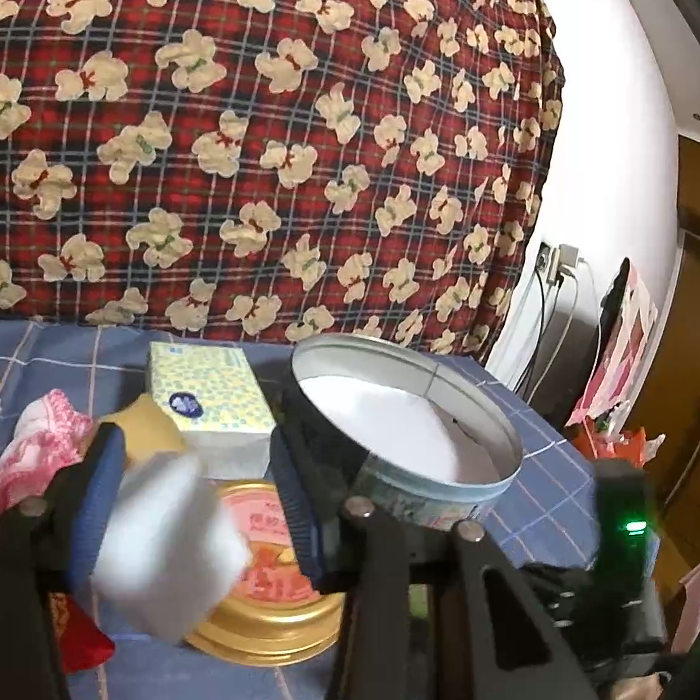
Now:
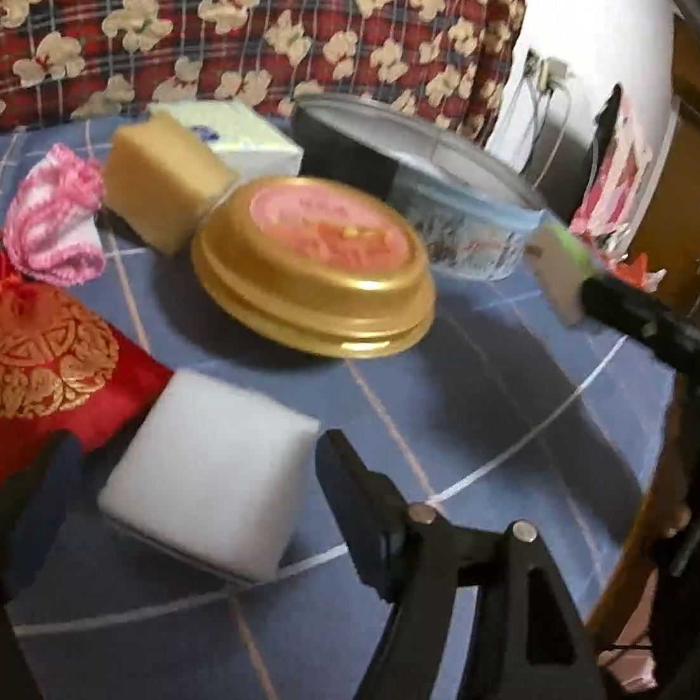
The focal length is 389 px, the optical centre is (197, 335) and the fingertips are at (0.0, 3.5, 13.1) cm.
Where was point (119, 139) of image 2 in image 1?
[104, 428]
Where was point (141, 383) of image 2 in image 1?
[83, 651]
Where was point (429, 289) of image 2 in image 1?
[339, 615]
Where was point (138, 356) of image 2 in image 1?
[86, 628]
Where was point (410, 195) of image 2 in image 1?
[374, 482]
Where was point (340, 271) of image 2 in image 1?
[261, 604]
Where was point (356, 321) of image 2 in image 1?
[268, 641]
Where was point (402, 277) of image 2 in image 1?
[314, 609]
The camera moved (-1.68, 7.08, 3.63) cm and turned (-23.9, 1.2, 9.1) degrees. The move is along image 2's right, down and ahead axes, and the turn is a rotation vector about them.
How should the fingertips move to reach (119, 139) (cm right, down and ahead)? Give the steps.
Same point in image 1: (104, 428)
Lens distortion: too large to triangulate
Depth ≈ 17.8 cm
Right of the camera ≈ -4.0 cm
Down from the camera ≈ -10.0 cm
Offset = (right, down, depth) − fingertips = (-4.0, -10.0, 17.8) − (0.0, 3.5, 13.1) = (-4.0, -13.5, 4.7) cm
Between the fingers? no
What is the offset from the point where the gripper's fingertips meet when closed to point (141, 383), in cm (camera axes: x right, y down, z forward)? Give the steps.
Same point in image 1: (83, 651)
Lens distortion: too large to triangulate
Depth ≈ 13.9 cm
Right of the camera = (x − centre x) × depth ÷ focal length = (141 − 197) × 13.9 ÷ 389 = -2.0 cm
Down from the camera = (y − centre y) × depth ÷ focal length = (383 − 335) × 13.9 ÷ 389 = 1.7 cm
Offset = (right, down, depth) − fingertips = (-2.0, 1.7, 13.9) − (0.0, 3.5, 13.1) = (-2.0, -1.8, 0.8) cm
Between the fingers? maybe
